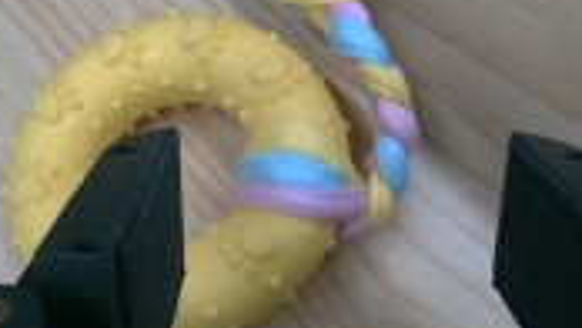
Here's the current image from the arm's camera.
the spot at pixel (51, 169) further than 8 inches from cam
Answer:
No
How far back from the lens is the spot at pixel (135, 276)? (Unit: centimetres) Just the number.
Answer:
7.5
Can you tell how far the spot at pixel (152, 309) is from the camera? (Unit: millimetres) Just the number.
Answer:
82
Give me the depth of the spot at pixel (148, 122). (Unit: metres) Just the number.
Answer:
0.163
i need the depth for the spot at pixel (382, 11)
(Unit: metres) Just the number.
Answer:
0.169
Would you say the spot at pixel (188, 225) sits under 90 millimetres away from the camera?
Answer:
No
